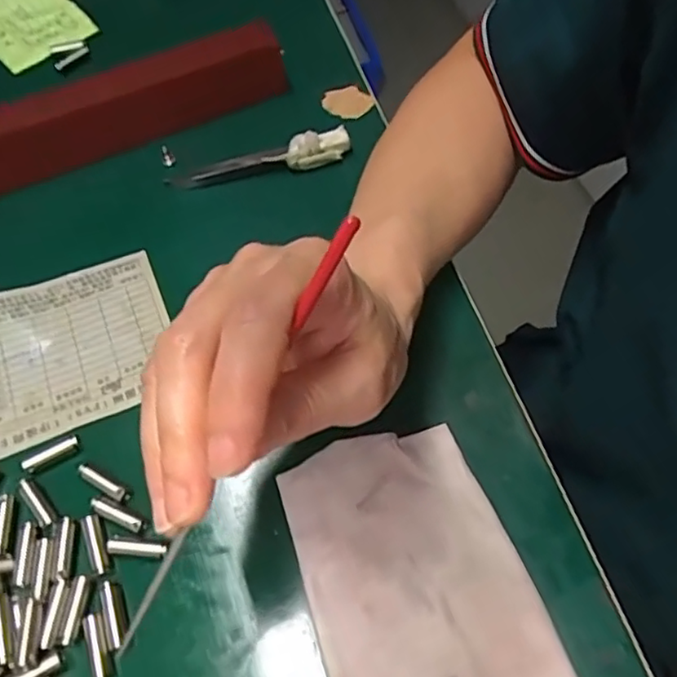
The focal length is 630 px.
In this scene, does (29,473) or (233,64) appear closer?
(29,473)

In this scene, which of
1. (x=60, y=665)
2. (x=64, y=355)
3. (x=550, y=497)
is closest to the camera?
(x=60, y=665)

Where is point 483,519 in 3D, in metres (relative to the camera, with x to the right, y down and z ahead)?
(0.059, 0.074, 0.258)

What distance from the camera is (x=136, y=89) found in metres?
0.358

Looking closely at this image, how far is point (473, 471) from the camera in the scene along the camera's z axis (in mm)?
273

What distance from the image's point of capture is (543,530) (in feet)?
0.861

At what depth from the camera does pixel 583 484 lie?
0.304 metres

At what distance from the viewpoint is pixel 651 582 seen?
0.873ft

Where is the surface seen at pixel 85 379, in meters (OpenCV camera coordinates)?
(-0.122, 0.020, 0.304)

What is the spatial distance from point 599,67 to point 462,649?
23.4cm

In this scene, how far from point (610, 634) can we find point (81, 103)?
1.174ft

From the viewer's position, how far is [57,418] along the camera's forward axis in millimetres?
294

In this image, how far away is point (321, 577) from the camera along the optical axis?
251 millimetres

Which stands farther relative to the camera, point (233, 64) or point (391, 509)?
point (233, 64)

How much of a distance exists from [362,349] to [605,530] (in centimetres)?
17.5

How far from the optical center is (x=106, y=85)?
0.347m

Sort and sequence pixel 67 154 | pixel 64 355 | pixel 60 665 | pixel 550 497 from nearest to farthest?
pixel 60 665 < pixel 550 497 < pixel 64 355 < pixel 67 154

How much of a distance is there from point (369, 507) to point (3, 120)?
27.6 cm

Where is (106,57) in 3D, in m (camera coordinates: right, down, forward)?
(-0.180, -0.218, 0.492)

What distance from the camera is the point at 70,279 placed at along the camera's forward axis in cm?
32.9

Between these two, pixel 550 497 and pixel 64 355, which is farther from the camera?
pixel 64 355

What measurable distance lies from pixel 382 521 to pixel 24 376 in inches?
7.26

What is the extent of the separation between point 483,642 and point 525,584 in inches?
1.07
